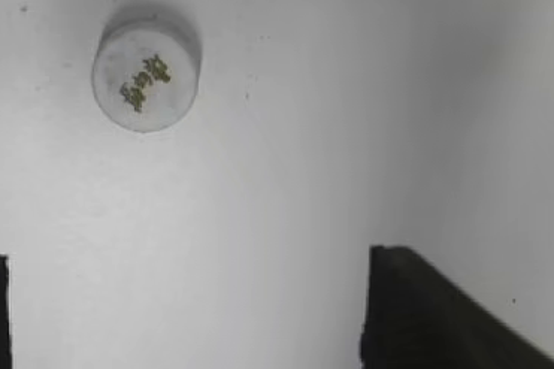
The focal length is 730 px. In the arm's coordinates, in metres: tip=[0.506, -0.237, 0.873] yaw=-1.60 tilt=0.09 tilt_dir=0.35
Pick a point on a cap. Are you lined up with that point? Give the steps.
Cap: at (147, 78)
Where the gripper would land: (197, 127)
Gap right in the picture ~ -0.013 m
Gap up in the picture ~ 0.019 m
Picture right, in the arm's axes = (cos(yaw), sin(yaw)) = (cos(-1.60), sin(-1.60)) = (-0.029, -1.000)
Picture up, in the arm's axes = (-sin(yaw), cos(yaw)) = (1.000, -0.029)
Move = gap right * picture right + gap up * picture up = -0.013 * (-0.029, -1.000) + 0.019 * (1.000, -0.029) = (0.019, 0.012) m
Target = tip + move = (0.506, -0.237) + (0.019, 0.012) = (0.525, -0.225) m
Length of the move = sqrt(0.019**2 + 0.012**2) = 0.022 m
Lined up (within 0.02 m)? 0.022 >= 0.02, so no
